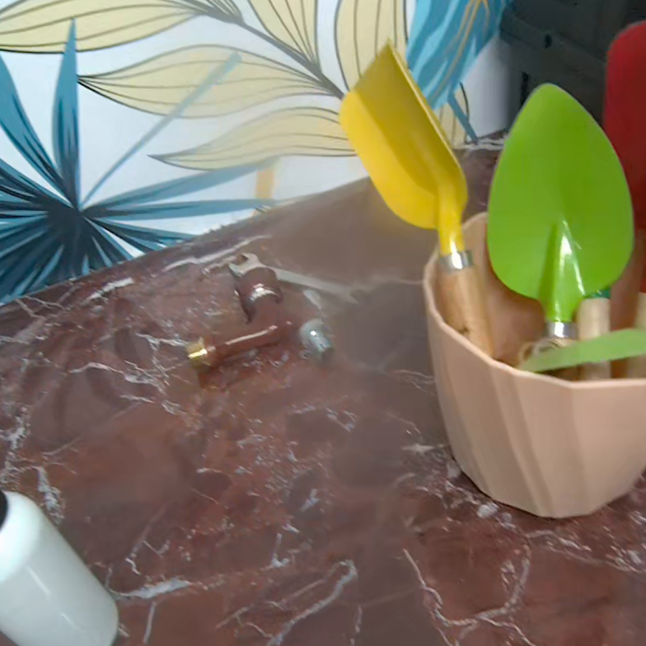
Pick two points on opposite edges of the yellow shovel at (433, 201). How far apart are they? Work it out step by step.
True span: about 3.7 cm
Opposite edges: (402, 219), (465, 185)
Apparent span = sqrt((465 - 402)^2 + (219 - 185)^2) = 72 px
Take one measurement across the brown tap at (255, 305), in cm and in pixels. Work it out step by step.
True span: about 6.8 cm
Opposite edges: (253, 268), (259, 348)
Apparent span = sqrt((259 - 253)^2 + (348 - 268)^2) = 80 px
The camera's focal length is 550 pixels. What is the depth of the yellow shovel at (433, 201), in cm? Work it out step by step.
Depth = focal length * true span / apparent span = 550 * 3.7 / 72 = 28.3 cm
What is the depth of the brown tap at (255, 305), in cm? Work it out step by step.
Depth = focal length * true span / apparent span = 550 * 6.8 / 80 = 46.8 cm
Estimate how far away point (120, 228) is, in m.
0.62
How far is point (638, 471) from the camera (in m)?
0.29
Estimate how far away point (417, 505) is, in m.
0.34
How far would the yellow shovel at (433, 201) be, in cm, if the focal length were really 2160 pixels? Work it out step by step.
Depth = focal length * true span / apparent span = 2160 * 3.7 / 72 = 111.0 cm
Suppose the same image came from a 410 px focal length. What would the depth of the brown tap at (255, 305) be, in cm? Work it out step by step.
Depth = focal length * true span / apparent span = 410 * 6.8 / 80 = 34.9 cm
